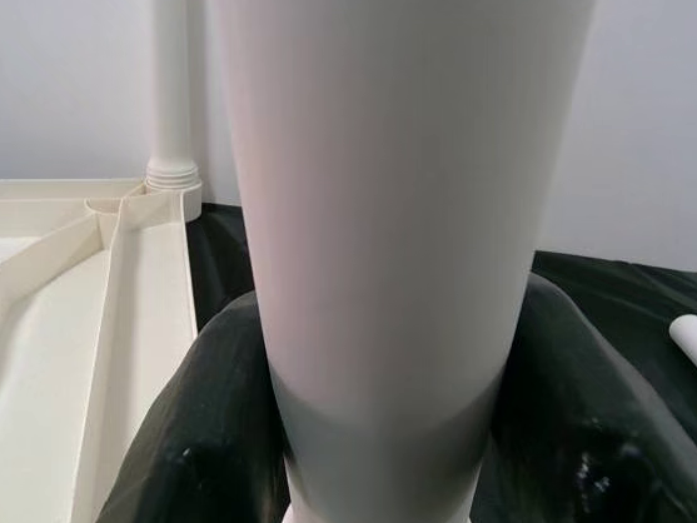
> Give the depth of the spot at pixel (x=208, y=349) relative to the camera.
a: 6.4 centimetres
b: 14.0 centimetres
a
> From where this photo was taken, how far away is the spot at pixel (x=528, y=379)?
a: 6.3 centimetres
b: 8.8 centimetres
c: 17.4 centimetres
d: 12.4 centimetres
a
> I want to know how far the spot at pixel (x=583, y=320) is from the camera.
a: 6.6 centimetres
b: 14.5 centimetres
a
